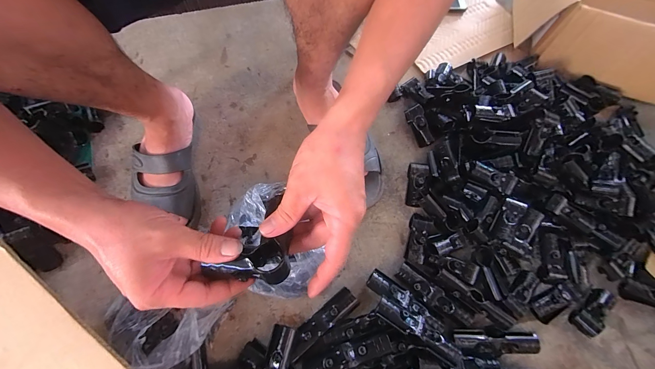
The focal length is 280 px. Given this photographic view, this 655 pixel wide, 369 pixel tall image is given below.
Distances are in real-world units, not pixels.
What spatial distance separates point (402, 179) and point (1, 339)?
0.59 metres

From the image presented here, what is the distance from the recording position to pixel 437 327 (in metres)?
0.44

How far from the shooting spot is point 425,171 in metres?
0.52

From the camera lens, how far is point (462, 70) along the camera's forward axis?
655 millimetres

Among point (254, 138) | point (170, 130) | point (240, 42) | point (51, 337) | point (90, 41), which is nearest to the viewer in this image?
point (90, 41)

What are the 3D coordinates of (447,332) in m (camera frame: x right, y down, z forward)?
(0.189, 0.232, 0.446)

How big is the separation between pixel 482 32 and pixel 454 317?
2.126 ft

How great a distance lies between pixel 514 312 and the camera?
0.46m

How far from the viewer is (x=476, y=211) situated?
50.3 centimetres

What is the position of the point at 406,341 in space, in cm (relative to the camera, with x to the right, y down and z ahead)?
(11.9, 23.5, 42.7)

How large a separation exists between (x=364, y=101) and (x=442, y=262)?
347 mm

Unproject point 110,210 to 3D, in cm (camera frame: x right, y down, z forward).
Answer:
(-18.1, 2.2, 23.6)

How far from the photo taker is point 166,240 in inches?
9.34

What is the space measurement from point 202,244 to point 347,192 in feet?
0.45

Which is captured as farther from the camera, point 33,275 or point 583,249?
point 583,249

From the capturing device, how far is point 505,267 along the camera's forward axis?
0.49 m

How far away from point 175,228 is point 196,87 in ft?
1.53

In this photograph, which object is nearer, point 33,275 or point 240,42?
point 33,275

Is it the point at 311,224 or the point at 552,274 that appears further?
the point at 552,274

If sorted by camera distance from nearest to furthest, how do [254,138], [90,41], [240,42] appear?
1. [90,41]
2. [254,138]
3. [240,42]

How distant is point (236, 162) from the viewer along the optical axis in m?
0.55

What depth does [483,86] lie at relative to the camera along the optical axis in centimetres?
58.4

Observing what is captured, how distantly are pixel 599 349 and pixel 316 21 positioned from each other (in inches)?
26.09
